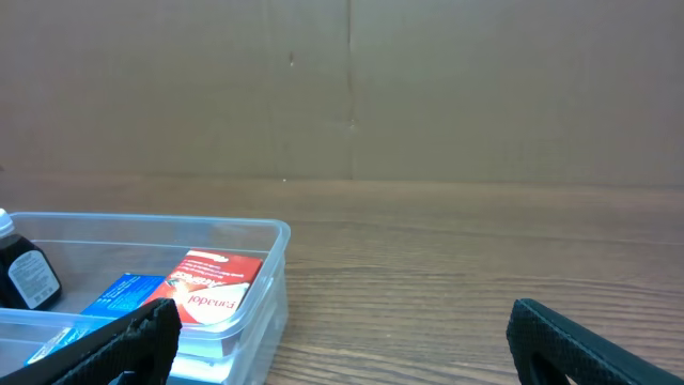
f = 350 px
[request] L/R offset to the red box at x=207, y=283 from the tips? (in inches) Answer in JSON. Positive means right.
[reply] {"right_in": -4.3}
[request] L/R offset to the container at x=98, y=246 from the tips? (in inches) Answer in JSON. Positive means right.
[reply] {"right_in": -10.4}
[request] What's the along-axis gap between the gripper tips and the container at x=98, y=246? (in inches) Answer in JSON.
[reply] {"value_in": 9.6}
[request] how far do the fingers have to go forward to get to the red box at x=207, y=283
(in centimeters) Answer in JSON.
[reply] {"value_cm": 15.7}
